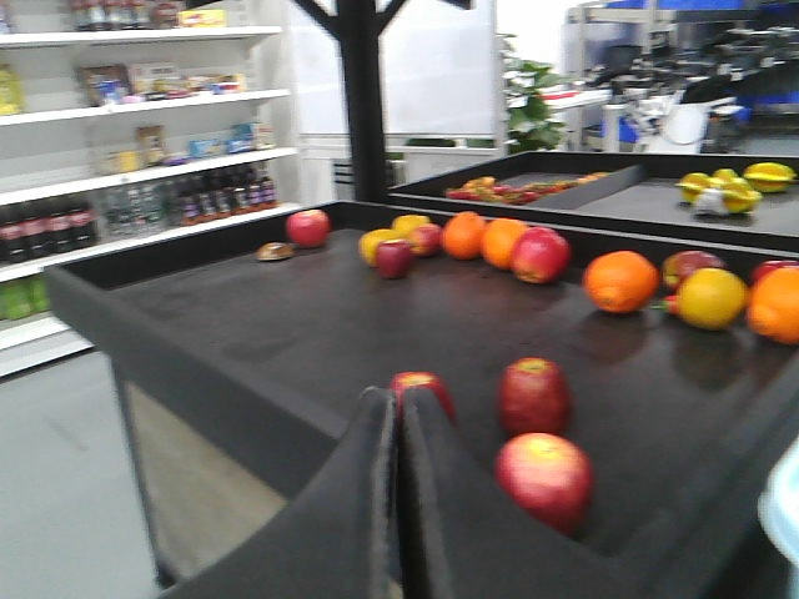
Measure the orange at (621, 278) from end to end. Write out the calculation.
Actual size ≈ 8.9 cm
Edge pixels: (621, 251), (621, 312)
Size in the image = 312 − 251 = 61 px
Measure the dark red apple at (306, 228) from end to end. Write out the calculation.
Actual size ≈ 9.9 cm
Edge pixels: (286, 228), (330, 228)
Size in the image = 330 − 286 = 44 px
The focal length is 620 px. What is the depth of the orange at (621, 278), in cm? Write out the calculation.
Depth = focal length × actual size ÷ size in the image = 620 × 8.9 ÷ 61 = 90.5 cm
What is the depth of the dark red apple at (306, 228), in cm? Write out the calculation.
Depth = focal length × actual size ÷ size in the image = 620 × 9.9 ÷ 44 = 139.5 cm
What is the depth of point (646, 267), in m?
0.88
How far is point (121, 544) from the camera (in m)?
1.51
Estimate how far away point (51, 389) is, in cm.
237.8
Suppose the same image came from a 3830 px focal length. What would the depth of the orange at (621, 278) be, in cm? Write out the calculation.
Depth = focal length × actual size ÷ size in the image = 3830 × 8.9 ÷ 61 = 558.8 cm
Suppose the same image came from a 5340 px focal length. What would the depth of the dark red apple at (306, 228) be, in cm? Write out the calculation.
Depth = focal length × actual size ÷ size in the image = 5340 × 9.9 ÷ 44 = 1201.5 cm
